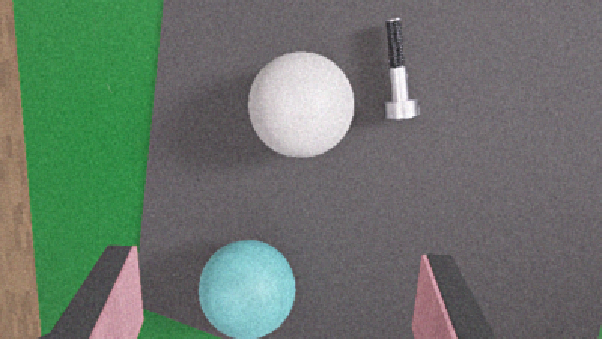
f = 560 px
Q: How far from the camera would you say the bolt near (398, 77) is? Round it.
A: about 29 cm
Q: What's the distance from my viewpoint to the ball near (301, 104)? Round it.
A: about 27 cm
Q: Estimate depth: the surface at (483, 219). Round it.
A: about 31 cm
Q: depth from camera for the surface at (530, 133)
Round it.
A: about 29 cm
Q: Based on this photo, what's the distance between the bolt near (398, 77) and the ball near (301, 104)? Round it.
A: about 6 cm
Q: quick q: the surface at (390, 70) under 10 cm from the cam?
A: no
